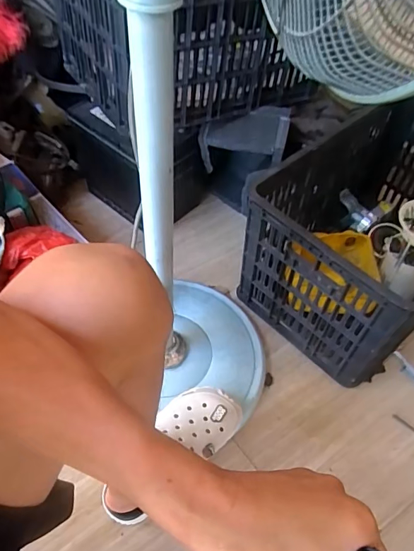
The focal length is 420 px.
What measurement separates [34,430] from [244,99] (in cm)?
81.8

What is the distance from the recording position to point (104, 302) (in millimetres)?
296

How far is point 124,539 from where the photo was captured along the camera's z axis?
58.8 cm

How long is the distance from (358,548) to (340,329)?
54.7cm

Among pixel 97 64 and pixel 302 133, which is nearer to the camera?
pixel 97 64

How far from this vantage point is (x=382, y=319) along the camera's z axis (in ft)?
2.04

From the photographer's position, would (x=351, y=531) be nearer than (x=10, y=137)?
Yes

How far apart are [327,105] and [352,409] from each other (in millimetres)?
651

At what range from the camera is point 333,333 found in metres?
0.73

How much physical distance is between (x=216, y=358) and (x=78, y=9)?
0.62 m

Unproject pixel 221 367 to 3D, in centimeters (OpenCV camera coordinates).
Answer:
(2.5, 17.4, 74.0)

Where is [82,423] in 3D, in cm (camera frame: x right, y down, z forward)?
(-6.7, 8.0, 21.1)

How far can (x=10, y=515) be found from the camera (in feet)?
1.13

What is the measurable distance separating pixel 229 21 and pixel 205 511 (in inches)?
30.62

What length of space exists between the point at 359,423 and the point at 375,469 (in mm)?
86

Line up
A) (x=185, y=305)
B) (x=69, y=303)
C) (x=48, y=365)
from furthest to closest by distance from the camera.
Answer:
1. (x=185, y=305)
2. (x=69, y=303)
3. (x=48, y=365)

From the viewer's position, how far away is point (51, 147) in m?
1.06

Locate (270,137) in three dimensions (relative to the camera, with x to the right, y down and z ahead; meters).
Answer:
(0.121, -0.249, 0.885)

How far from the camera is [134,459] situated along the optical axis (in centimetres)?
19.7

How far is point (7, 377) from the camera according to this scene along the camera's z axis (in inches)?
8.93

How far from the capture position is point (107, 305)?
29.6 centimetres

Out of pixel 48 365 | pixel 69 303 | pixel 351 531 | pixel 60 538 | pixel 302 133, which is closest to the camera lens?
pixel 351 531

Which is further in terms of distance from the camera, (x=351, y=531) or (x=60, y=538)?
(x=60, y=538)
